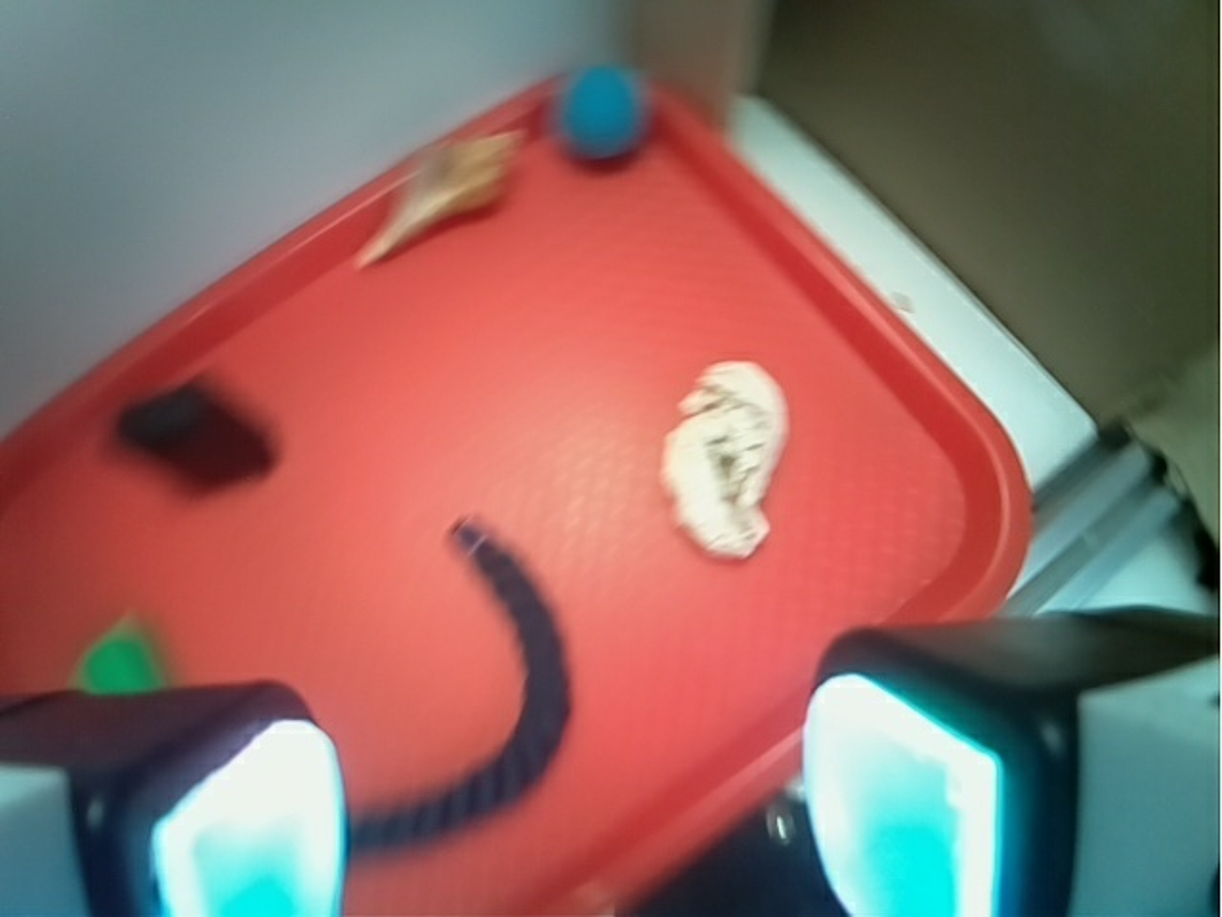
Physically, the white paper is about 8 centimetres in length.
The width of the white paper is 4 centimetres.
